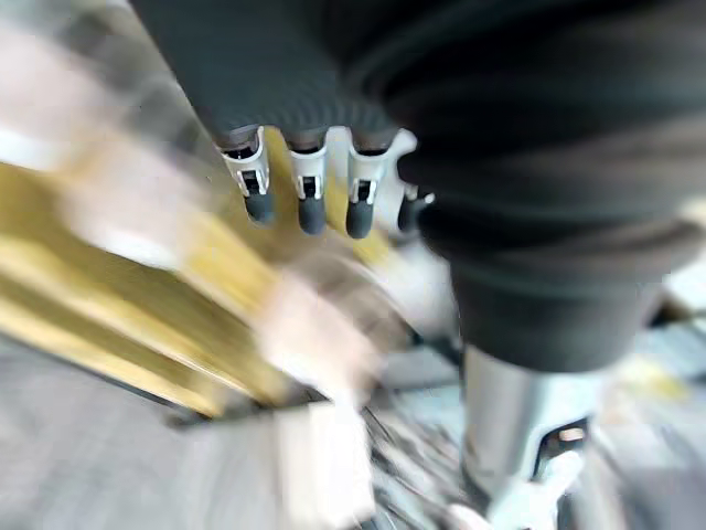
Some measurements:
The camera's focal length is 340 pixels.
| camera-to-pixel (209, 60) distance (cm) | 6.0 |
| which farther pixel (498, 447) or pixel (628, 350) | pixel (498, 447) |
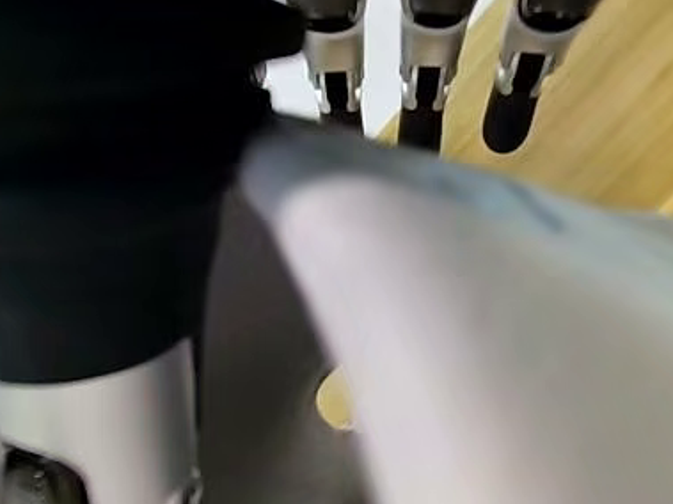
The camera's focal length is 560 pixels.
| camera-to-pixel (569, 339) distance (cm) | 8.1 |
| which farther pixel (615, 483) or pixel (483, 346) | pixel (483, 346) |
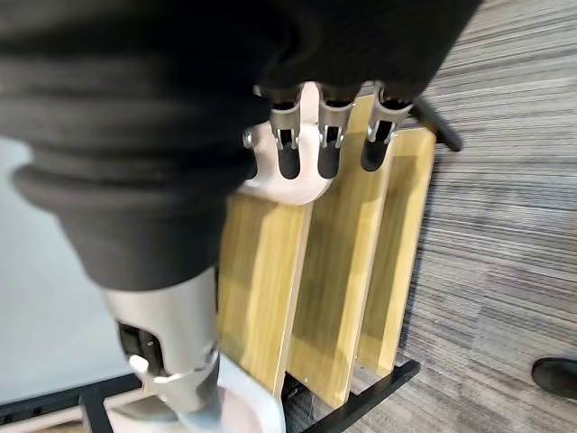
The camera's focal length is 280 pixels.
| camera-to-pixel (270, 342) distance (cm) | 36.0 |
| which farther pixel (210, 286) or pixel (538, 115) | pixel (538, 115) |
